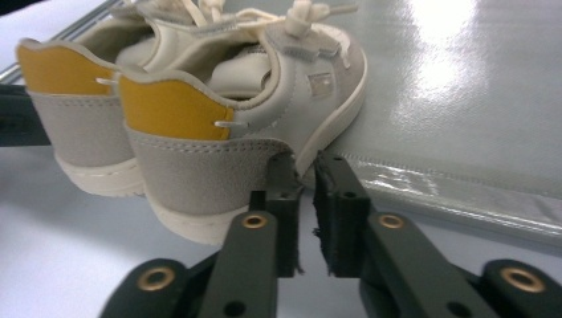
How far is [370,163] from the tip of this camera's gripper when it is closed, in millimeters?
56

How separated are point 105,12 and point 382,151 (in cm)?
34.5

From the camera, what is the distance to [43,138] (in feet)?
0.47

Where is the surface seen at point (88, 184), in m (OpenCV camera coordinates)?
(-0.085, 0.011, 0.127)

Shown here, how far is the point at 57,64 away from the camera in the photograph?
0.342 feet

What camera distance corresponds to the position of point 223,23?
4.82 inches

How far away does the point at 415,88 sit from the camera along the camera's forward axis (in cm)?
18.6

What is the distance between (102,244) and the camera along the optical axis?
0.15 meters

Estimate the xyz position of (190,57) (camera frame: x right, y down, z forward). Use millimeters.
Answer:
(-39, -45, 126)

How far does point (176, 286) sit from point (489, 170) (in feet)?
0.51

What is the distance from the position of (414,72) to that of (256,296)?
194mm

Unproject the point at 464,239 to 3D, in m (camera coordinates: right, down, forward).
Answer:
(0.080, 0.034, 0.124)

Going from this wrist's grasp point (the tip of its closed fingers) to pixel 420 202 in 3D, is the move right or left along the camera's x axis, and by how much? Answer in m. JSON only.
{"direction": "right", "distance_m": 0.056}

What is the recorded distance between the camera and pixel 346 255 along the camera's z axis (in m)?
0.08

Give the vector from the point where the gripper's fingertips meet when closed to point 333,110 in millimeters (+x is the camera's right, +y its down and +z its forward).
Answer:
(17, -32, 25)

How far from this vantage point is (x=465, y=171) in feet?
0.47

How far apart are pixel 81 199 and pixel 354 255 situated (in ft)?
0.53

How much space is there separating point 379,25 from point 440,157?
137mm

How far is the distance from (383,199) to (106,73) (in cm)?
12.9

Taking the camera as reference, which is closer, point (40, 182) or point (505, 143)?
point (505, 143)

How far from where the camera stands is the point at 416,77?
0.628ft

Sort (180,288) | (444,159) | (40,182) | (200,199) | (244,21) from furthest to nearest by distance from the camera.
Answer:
1. (40,182)
2. (444,159)
3. (244,21)
4. (200,199)
5. (180,288)

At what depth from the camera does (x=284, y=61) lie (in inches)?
3.91

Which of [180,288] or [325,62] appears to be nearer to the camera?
[180,288]

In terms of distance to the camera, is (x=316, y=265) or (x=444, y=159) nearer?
(x=316, y=265)

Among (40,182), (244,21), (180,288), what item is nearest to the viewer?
(180,288)

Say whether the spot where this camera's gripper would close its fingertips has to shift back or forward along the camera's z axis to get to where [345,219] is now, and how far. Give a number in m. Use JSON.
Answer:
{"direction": "back", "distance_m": 0.035}
